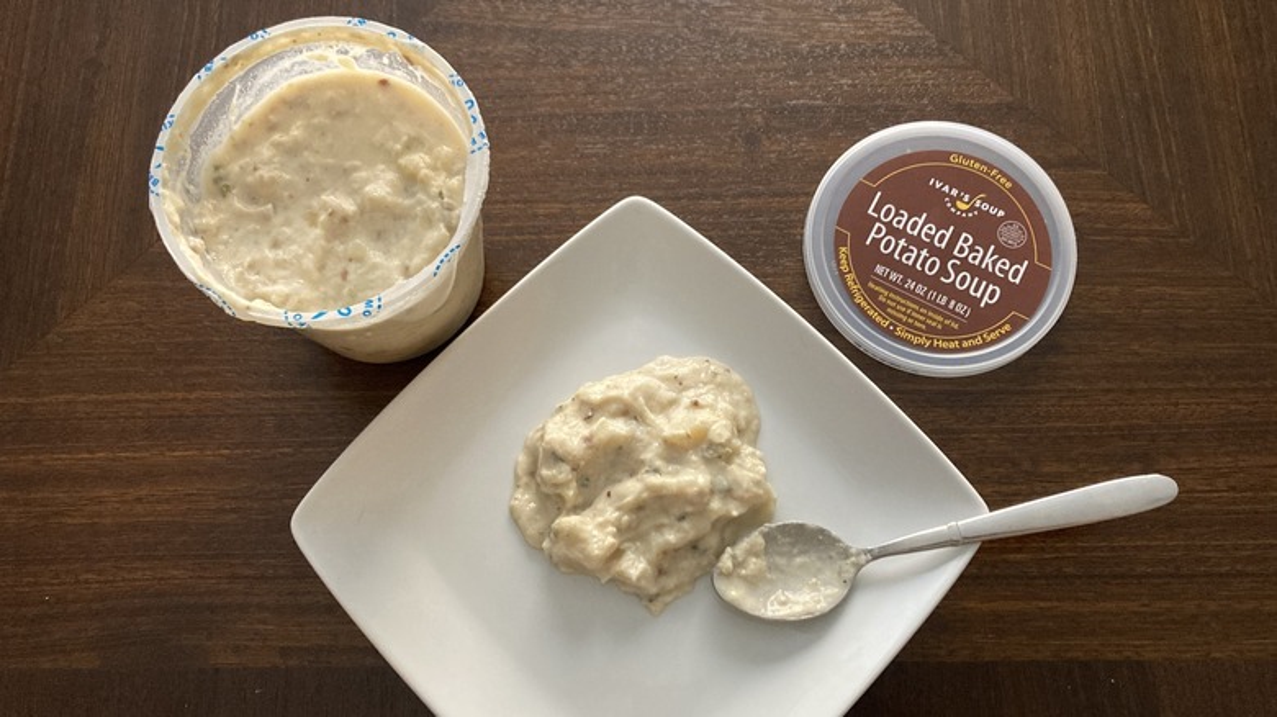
<question>Out of the plastic lid and the container rim, which one is the farther away?</question>
<answer>I think the plastic lid.</answer>
<question>Find the depth of the spoon handle.</question>
<answer>It's roughly 58.2cm from the lens.</answer>
<question>Checking: how far is the plastic soup container at (331,215) from my camera right now?</question>
<answer>Depth: 56.0cm.</answer>
<question>How far does the camera sit from the metal spoon?</question>
<answer>The camera is 59.2cm from the metal spoon.</answer>
<question>Looking at this photo, what's the depth of the spot at (102,95)?</question>
<answer>I'd say 64.2cm.</answer>
<question>Compute the depth of the spot at (120,238) in camera coordinates.</question>
<answer>Estimated at 62.9cm.</answer>
